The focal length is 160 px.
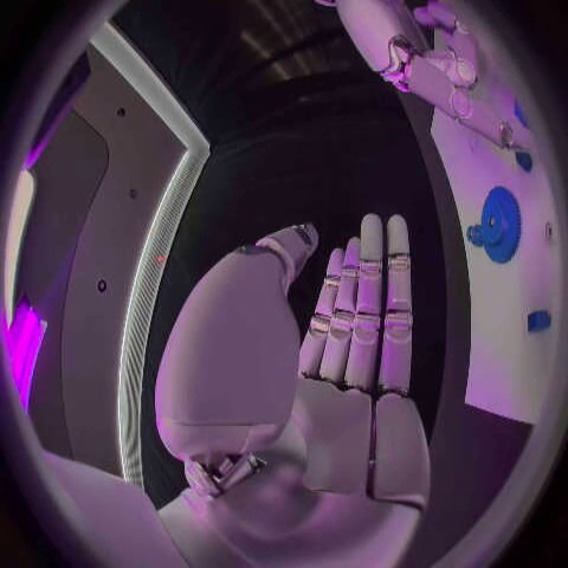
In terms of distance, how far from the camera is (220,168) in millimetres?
1210

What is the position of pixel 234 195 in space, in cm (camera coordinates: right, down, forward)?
(-34.3, -47.7, 99.5)

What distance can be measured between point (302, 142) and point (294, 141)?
74 mm

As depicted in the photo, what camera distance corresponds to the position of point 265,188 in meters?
0.89

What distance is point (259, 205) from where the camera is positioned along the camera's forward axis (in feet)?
2.85

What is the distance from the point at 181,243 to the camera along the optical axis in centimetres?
114.4

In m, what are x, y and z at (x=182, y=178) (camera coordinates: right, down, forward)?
(-1.049, -0.865, 1.307)

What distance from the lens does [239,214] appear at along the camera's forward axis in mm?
916

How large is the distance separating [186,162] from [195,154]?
0.469 feet

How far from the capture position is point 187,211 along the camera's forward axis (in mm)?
1262

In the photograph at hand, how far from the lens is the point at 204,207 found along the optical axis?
113.3cm

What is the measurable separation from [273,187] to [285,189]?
8.9 centimetres

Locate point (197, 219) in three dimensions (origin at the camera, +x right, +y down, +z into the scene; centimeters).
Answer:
(-70.6, -41.1, 112.9)

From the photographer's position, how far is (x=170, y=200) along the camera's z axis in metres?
1.23

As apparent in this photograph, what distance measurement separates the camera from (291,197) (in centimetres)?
78.3
